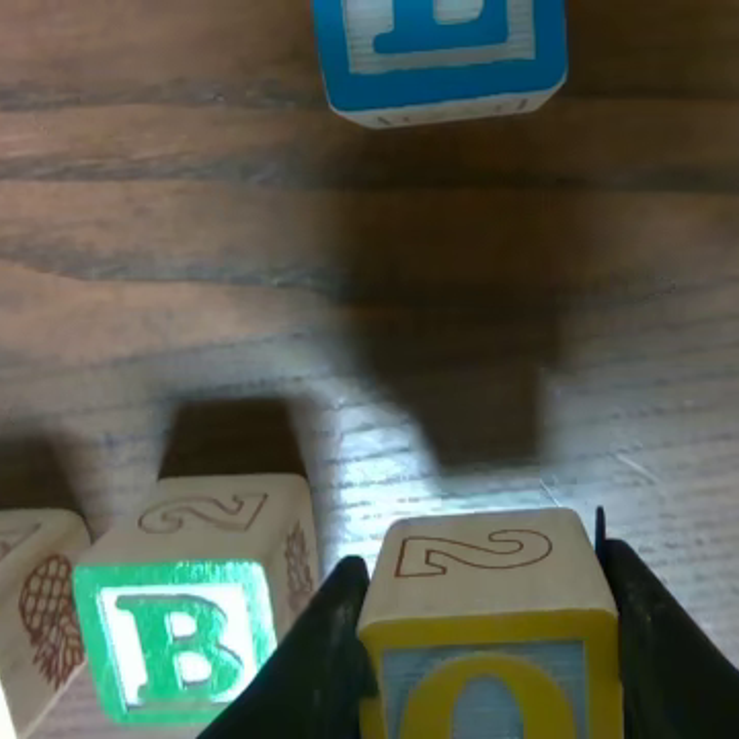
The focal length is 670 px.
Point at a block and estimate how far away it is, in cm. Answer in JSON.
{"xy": [489, 625], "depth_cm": 7.6}
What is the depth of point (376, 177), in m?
0.114
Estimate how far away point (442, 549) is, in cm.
9.3
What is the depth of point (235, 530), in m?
0.108
